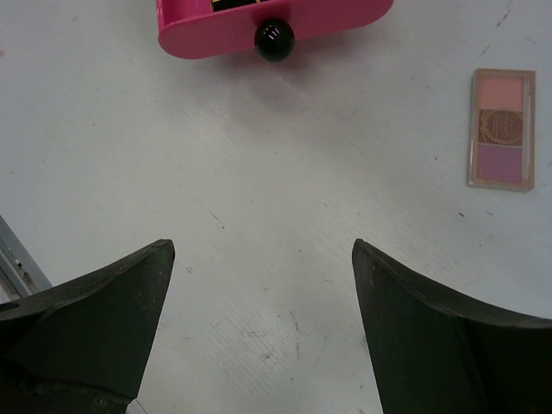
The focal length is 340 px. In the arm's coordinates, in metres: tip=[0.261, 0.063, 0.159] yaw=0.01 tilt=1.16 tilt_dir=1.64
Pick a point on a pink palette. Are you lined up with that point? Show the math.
Pink palette: pixel (503, 116)
Where the gripper would land if it went straight down: (290, 276)
Offset right in the picture ~ 0.179 m
Offset up in the picture ~ 0.129 m
Picture right, in the arm's axes = (cos(yaw), sin(yaw)) = (cos(0.01), sin(0.01)) = (1.000, 0.010)
Picture up, in the arm's axes = (-sin(yaw), cos(yaw)) = (-0.010, 1.000)
Move = offset right * picture right + offset up * picture up = 0.179 * (1.000, 0.010) + 0.129 * (-0.010, 1.000) = (0.178, 0.131) m
New position = tip + move = (0.261, 0.063) + (0.178, 0.131) = (0.439, 0.194) m
Length of the move = sqrt(0.178**2 + 0.131**2) = 0.221 m
Lined up (within 0.02 m)? 0.221 >= 0.02, so no
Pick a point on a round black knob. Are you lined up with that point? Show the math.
Round black knob: pixel (274, 38)
Where the gripper would land if it went straight down: (290, 276)
Offset right in the picture ~ -0.003 m
Offset up in the picture ~ 0.162 m
Picture right, in the arm's axes = (cos(yaw), sin(yaw)) = (cos(0.01), sin(0.01)) = (1.000, 0.010)
Picture up, in the arm's axes = (-sin(yaw), cos(yaw)) = (-0.010, 1.000)
Move = offset right * picture right + offset up * picture up = -0.003 * (1.000, 0.010) + 0.162 * (-0.010, 1.000) = (-0.005, 0.162) m
New position = tip + move = (0.261, 0.063) + (-0.005, 0.162) = (0.256, 0.225) m
Length of the move = sqrt((-0.005)**2 + 0.162**2) = 0.162 m
Lined up (within 0.02 m)? 0.162 >= 0.02, so no
